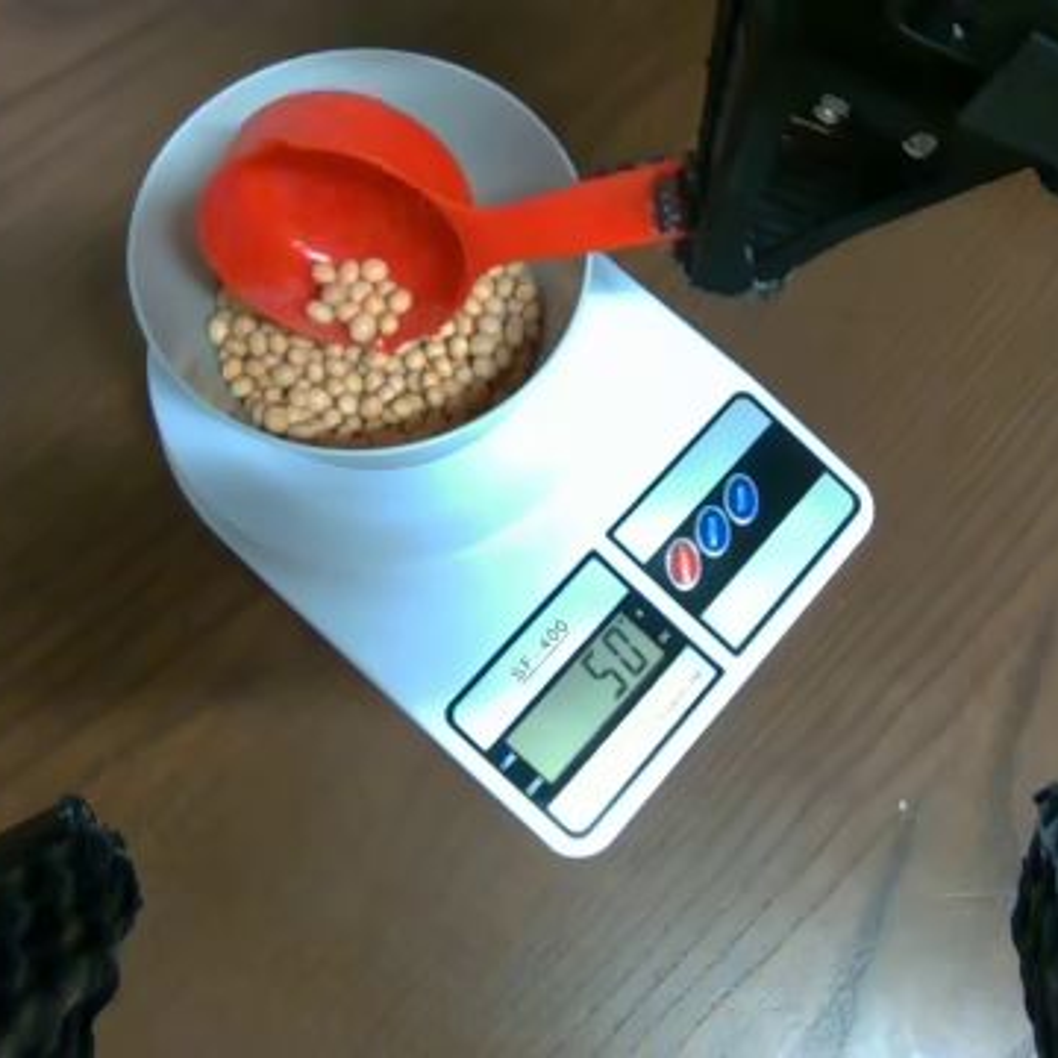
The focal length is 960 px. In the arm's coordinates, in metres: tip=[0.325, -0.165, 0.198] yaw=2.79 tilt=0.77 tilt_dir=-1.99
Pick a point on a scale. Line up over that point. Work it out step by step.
Scale: pixel (642, 351)
Going straight down, the gripper lands at: (528, 844)
Offset right in the picture ≈ 0.032 m
Offset up in the picture ≈ 0.153 m
Picture right, in the arm's axes = (cos(yaw), sin(yaw)) = (cos(2.79), sin(2.79)) = (-0.939, 0.344)
Picture up, in the arm's axes = (-sin(yaw), cos(yaw)) = (-0.344, -0.939)
Move = offset right · picture right + offset up · picture up = 0.032 · (-0.939, 0.344) + 0.153 · (-0.344, -0.939) = (-0.083, -0.133) m
New position = tip + move = (0.325, -0.165) + (-0.083, -0.133) = (0.242, -0.298) m
Distance to move = √((-0.083)² + (-0.133)²) = 0.157 m
Already lined up (within 0.02 m)? 0.157 ≥ 0.02, so no
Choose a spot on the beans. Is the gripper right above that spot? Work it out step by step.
Beans: pixel (365, 374)
Going straight down, the gripper lands at: (528, 844)
Offset right in the picture ≈ -0.051 m
Offset up in the picture ≈ 0.127 m
Picture right, in the arm's axes = (cos(yaw), sin(yaw)) = (cos(2.79), sin(2.79)) = (-0.939, 0.344)
Picture up, in the arm's axes = (-sin(yaw), cos(yaw)) = (-0.344, -0.939)
Move = offset right · picture right + offset up · picture up = -0.051 · (-0.939, 0.344) + 0.127 · (-0.344, -0.939) = (0.004, -0.137) m
New position = tip + move = (0.325, -0.165) + (0.004, -0.137) = (0.329, -0.302) m
Distance to move = √(0.004² + (-0.137)²) = 0.137 m
Lined up (within 0.02 m)? 0.137 ≥ 0.02, so no
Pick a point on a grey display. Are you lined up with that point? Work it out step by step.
Grey display: pixel (615, 674)
Going straight down, the gripper lands at: (528, 844)
Offset right in the picture ≈ 0.024 m
Offset up in the picture ≈ 0.049 m
Picture right, in the arm's axes = (cos(yaw), sin(yaw)) = (cos(2.79), sin(2.79)) = (-0.939, 0.344)
Picture up, in the arm's axes = (-sin(yaw), cos(yaw)) = (-0.344, -0.939)
Move = offset right · picture right + offset up · picture up = 0.024 · (-0.939, 0.344) + 0.049 · (-0.344, -0.939) = (-0.039, -0.038) m
New position = tip + move = (0.325, -0.165) + (-0.039, -0.038) = (0.286, -0.203) m
Distance to move = √((-0.039)² + (-0.038)²) = 0.054 m
Lined up (within 0.02 m)? 0.054 ≥ 0.02, so no
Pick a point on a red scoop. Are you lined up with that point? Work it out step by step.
Red scoop: pixel (351, 204)
Going straight down, the gripper lands at: (528, 844)
Offset right in the picture ≈ -0.049 m
Offset up in the picture ≈ 0.147 m
Picture right, in the arm's axes = (cos(yaw), sin(yaw)) = (cos(2.79), sin(2.79)) = (-0.939, 0.344)
Picture up, in the arm's axes = (-sin(yaw), cos(yaw)) = (-0.344, -0.939)
Move = offset right · picture right + offset up · picture up = -0.049 · (-0.939, 0.344) + 0.147 · (-0.344, -0.939) = (-0.005, -0.155) m
New position = tip + move = (0.325, -0.165) + (-0.005, -0.155) = (0.320, -0.320) m
Distance to move = √((-0.005)² + (-0.155)²) = 0.155 m
Lined up (within 0.02 m)? 0.155 ≥ 0.02, so no
